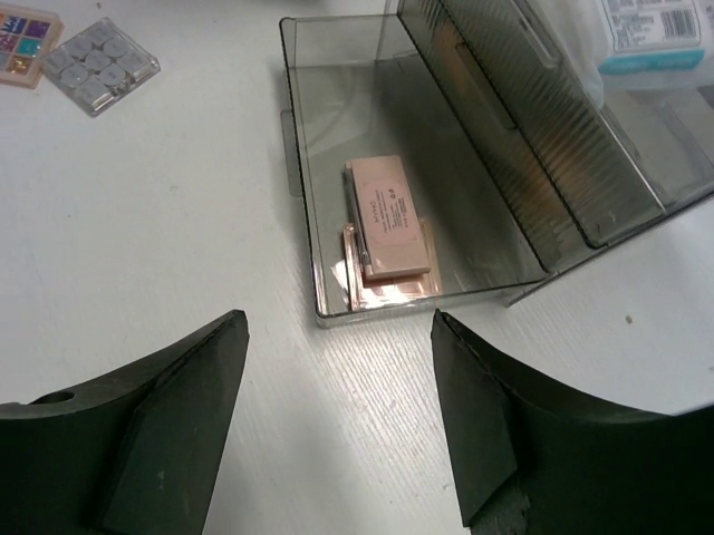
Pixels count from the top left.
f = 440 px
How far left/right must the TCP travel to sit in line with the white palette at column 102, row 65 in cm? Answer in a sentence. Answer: Seen from the wrist camera, the white palette at column 102, row 65 is offset from the fingertips by 21 centimetres to the left.
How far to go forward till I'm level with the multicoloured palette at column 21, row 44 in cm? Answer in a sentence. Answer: Moving straight along its axis, the tool tip reaches the level of the multicoloured palette at column 21, row 44 after 30 centimetres.
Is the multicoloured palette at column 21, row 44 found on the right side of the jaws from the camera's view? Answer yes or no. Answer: no
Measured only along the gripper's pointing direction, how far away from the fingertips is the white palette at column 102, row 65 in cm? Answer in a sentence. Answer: Along the tool axis, the white palette at column 102, row 65 sits beyond the tool tip by 28 centimetres.
